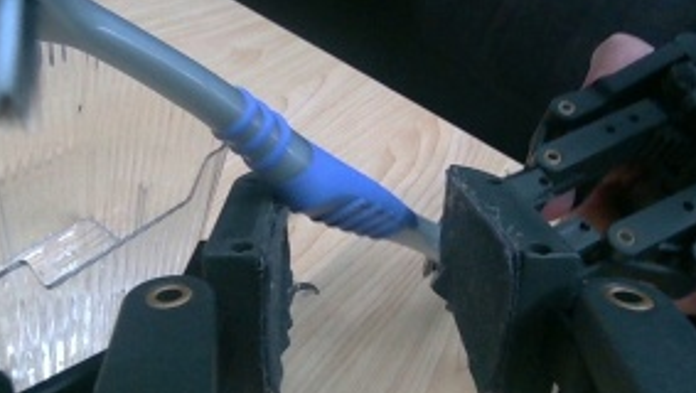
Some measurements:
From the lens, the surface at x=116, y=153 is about 26 centimeters away.
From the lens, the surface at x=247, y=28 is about 53 centimeters away.
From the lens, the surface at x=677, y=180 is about 18 centimeters away.
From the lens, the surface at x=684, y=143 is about 17 centimeters away.
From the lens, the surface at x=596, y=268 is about 15 centimeters away.
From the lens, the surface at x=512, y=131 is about 129 centimeters away.
